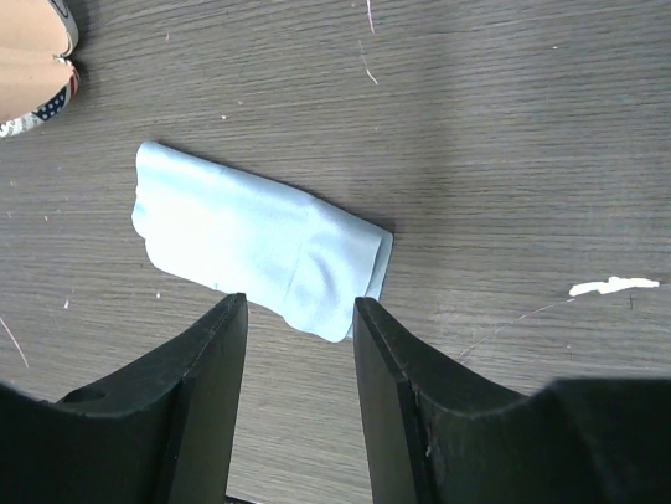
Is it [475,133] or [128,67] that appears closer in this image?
[475,133]

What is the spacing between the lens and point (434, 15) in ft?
0.65

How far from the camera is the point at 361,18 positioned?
20.8 cm

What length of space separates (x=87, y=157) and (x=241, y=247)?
0.11 m

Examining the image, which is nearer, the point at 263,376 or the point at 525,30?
the point at 525,30

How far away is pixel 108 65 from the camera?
0.844 ft

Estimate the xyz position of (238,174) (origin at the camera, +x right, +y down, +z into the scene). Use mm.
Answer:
(-49, -39, 242)

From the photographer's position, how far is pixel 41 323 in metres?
0.32

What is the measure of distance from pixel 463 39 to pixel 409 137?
0.143 feet

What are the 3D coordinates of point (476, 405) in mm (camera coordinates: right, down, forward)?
(20, 22, 70)

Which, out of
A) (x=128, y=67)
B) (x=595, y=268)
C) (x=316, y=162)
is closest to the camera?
(x=595, y=268)

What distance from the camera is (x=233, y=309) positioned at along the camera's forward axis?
128 millimetres

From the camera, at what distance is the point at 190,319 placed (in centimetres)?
27.7

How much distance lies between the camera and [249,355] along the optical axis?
0.881 ft

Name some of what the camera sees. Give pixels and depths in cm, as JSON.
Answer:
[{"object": "light blue cloth", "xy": [252, 237], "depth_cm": 24.8}]

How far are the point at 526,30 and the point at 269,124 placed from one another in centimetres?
11.6

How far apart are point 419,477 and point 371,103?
0.581ft

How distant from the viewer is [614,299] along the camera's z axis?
20.1 centimetres
